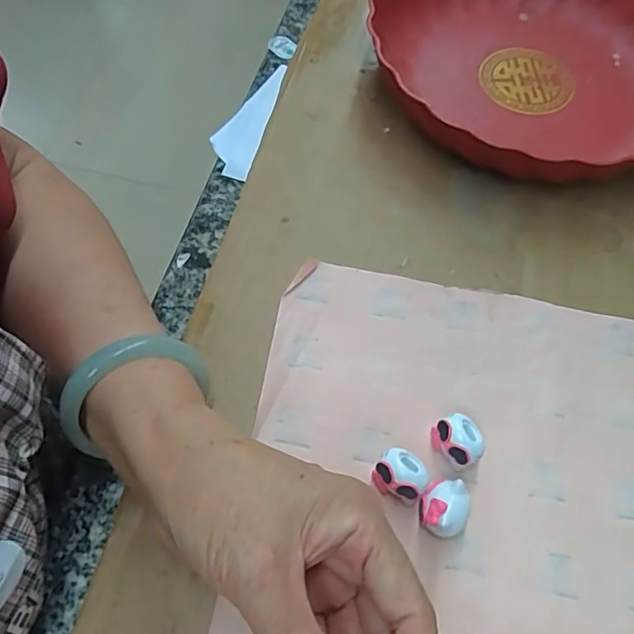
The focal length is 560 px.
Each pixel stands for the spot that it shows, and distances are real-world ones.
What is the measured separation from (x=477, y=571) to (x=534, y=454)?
6.5 centimetres

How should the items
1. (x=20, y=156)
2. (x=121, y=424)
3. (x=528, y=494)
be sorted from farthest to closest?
1. (x=20, y=156)
2. (x=528, y=494)
3. (x=121, y=424)

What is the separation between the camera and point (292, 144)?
0.390 metres

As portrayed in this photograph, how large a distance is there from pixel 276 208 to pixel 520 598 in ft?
0.846

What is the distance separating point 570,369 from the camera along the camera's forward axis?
1.012ft

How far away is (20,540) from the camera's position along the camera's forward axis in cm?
21.1

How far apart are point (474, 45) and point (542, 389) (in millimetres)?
287

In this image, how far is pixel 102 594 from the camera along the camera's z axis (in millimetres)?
252

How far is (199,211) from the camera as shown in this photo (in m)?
0.363

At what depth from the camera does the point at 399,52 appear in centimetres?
41.5

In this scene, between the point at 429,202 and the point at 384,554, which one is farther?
the point at 429,202

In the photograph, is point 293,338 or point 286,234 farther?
point 286,234

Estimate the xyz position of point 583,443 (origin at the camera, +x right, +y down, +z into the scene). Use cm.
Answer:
(13.9, 6.6, 29.0)

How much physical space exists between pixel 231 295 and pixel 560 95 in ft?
0.940

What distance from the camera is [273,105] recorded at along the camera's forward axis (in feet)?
1.348

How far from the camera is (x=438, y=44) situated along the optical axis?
0.440m

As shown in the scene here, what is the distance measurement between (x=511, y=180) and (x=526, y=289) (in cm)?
8.1

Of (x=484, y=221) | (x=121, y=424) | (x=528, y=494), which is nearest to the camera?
(x=121, y=424)

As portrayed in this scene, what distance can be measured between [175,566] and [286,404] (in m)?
0.093

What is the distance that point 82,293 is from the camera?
0.261 metres

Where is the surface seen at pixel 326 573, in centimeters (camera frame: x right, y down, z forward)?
(0.4, 9.9, 21.3)

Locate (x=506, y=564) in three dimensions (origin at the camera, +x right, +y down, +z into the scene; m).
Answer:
(0.090, 0.117, 0.263)

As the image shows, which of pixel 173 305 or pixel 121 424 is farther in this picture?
pixel 173 305
